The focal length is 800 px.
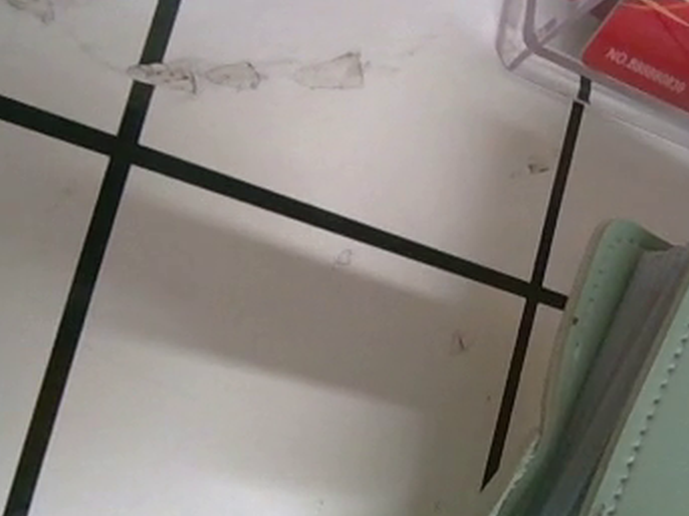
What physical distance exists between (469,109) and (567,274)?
49 millimetres

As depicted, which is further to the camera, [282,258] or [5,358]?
[282,258]

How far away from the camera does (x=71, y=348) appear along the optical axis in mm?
145

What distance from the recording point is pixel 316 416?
0.17 m

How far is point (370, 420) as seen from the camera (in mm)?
171

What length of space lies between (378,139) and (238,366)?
0.06m

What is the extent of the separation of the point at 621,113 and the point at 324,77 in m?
0.08

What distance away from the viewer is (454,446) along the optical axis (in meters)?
0.18

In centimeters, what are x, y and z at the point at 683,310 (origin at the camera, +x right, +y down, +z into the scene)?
(5.8, 0.9, 12.9)

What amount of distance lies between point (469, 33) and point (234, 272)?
7.7 cm

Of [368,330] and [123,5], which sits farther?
[368,330]

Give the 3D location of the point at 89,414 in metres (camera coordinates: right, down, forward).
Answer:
(-0.045, 0.028, 0.146)

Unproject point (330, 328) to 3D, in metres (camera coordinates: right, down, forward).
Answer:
(-0.003, 0.015, 0.167)

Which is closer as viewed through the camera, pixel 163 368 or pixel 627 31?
pixel 163 368

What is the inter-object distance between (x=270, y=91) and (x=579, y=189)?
84mm

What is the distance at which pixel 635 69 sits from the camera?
0.19m

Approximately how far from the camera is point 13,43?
0.14 m

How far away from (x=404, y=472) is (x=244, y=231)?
0.06 meters

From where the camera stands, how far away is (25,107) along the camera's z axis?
142 mm

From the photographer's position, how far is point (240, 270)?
15.8cm

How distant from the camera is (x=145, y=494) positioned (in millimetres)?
151
